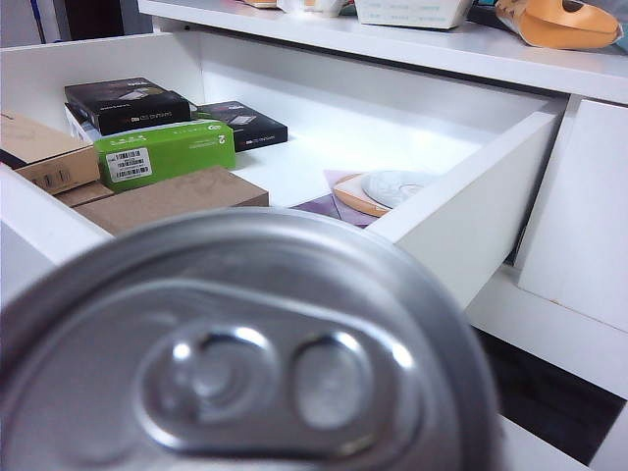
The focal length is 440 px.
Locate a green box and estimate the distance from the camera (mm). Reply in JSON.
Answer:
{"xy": [164, 152], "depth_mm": 475}

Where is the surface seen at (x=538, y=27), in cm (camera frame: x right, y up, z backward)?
(21.3, 20.1, -43.6)

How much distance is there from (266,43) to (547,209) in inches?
17.10

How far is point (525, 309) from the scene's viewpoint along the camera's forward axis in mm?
457

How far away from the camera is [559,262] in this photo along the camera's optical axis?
1.367 ft

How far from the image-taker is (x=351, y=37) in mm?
464

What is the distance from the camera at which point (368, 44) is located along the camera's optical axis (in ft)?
1.494

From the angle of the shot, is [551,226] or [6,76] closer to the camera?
[551,226]

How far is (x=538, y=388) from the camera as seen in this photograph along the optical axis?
484 mm

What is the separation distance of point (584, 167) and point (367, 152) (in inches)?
10.65

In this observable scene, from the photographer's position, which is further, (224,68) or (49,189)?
(224,68)

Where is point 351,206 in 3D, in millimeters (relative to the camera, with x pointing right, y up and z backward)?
(32, 28, -449)

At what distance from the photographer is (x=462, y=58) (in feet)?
1.321

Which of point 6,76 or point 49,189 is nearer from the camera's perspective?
point 49,189

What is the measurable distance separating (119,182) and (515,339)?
447mm

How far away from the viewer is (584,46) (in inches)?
17.10

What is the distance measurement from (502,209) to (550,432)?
0.984 feet

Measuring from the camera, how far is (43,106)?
0.565 m
